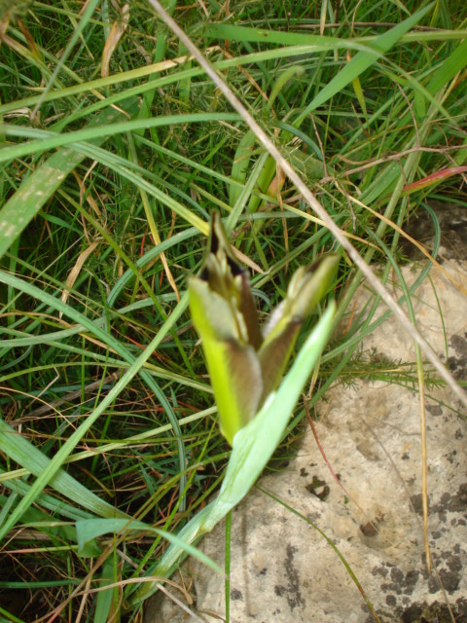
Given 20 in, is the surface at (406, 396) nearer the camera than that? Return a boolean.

True

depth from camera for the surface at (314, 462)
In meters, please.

~0.253 m.

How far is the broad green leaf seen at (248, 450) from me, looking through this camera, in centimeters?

~17.8 cm.

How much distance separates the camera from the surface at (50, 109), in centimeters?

~26.7 cm.

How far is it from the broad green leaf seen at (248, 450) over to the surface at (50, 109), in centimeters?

~14.8 cm.

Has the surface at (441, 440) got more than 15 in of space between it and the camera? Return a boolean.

False

